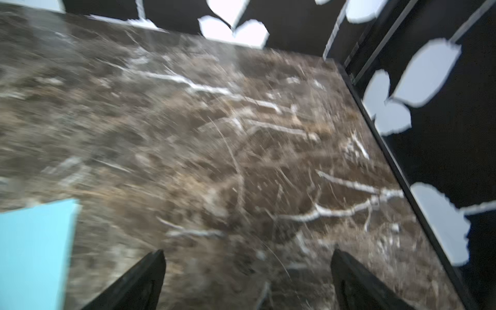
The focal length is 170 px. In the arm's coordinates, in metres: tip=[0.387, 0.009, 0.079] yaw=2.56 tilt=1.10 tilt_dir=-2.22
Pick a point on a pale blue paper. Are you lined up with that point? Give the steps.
Pale blue paper: pixel (44, 265)
Spot straight below the gripper: (234, 272)
Offset right in the image ≈ -0.146 m
Offset up in the image ≈ 0.000 m
Image right, in the arm's axes = (cos(yaw), sin(yaw)) = (cos(2.56), sin(2.56)) = (-0.836, 0.549)
Image up, in the arm's axes = (-sin(yaw), cos(yaw)) = (-0.549, -0.836)
Move = offset right × image right + offset up × image up = -0.146 × (-0.836, 0.549) + 0.000 × (-0.549, -0.836) = (0.122, -0.080) m
Goal = tip + move = (0.387, 0.009) + (0.122, -0.080) = (0.509, -0.071) m
Distance to move = √(0.122² + (-0.080)²) = 0.146 m
Lined up (within 0.02 m)? 0.146 ≥ 0.02, so no
